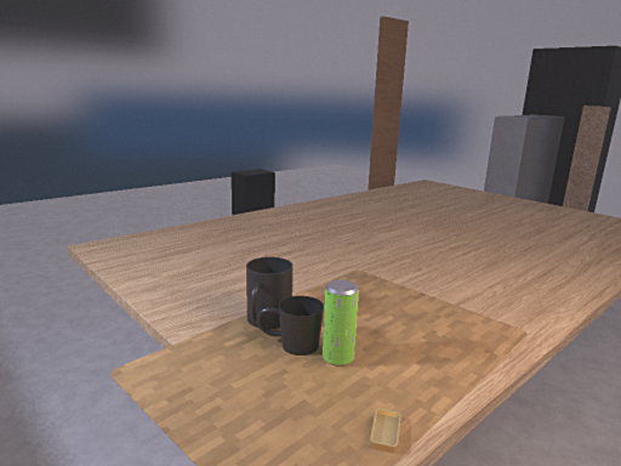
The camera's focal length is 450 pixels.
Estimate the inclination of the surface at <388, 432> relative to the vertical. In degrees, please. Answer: Roughly 90°.
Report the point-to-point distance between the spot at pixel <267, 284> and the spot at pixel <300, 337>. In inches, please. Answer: Roughly 5 inches.
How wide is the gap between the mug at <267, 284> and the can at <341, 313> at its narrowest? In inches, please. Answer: Roughly 4 inches.
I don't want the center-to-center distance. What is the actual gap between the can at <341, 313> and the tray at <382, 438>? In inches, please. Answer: Roughly 5 inches.
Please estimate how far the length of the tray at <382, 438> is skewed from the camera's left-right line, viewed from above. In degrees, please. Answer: Roughly 75°.
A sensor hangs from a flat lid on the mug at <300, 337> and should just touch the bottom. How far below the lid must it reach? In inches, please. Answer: Roughly 3 inches.
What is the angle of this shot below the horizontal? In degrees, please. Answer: Roughly 18°.
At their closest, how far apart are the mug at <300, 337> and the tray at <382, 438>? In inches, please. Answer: Roughly 7 inches.
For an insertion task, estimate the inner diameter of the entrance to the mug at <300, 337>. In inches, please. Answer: Roughly 3 inches.
